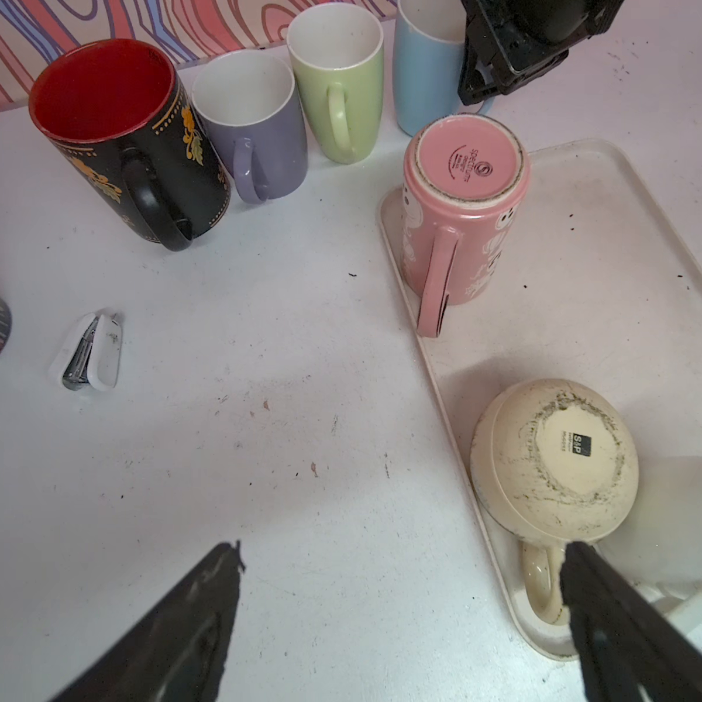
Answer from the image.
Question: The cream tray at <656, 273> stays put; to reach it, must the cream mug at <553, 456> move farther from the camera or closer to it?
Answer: farther

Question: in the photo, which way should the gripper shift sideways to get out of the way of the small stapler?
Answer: right

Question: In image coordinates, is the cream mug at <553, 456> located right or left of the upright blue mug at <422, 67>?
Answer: right

